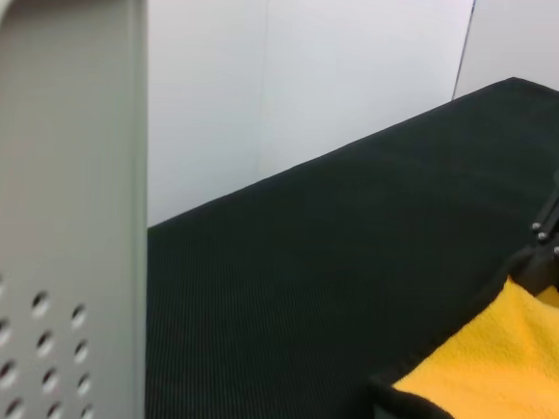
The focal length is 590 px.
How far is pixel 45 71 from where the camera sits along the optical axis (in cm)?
10.1

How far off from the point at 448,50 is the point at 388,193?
33.2cm

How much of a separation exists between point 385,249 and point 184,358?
0.165 m

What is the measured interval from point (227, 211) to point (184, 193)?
67 millimetres

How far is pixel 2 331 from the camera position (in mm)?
110

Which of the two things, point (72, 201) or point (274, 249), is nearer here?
point (72, 201)

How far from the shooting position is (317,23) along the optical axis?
1.726 ft

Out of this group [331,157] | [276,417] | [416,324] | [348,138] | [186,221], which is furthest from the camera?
[348,138]

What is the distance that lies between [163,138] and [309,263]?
15.3cm

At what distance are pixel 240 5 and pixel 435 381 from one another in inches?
12.16

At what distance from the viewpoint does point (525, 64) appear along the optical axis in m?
0.737

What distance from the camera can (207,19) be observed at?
0.432m

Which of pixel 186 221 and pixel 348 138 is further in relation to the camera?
pixel 348 138

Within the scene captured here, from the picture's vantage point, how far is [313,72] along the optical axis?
549 millimetres

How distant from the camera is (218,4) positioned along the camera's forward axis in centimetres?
43.4

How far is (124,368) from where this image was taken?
0.159m

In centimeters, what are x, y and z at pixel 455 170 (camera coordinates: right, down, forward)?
(15.5, -3.5, 52.4)

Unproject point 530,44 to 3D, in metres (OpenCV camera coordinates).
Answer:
(0.304, -0.200, 0.724)

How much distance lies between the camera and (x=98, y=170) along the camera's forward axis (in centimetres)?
12.5

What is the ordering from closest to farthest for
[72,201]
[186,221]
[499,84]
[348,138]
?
[72,201] < [186,221] < [348,138] < [499,84]

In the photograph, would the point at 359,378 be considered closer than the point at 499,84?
Yes

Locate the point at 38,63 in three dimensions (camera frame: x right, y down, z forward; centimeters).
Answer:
(-4.1, -2.5, 9.9)

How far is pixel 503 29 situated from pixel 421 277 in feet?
1.587
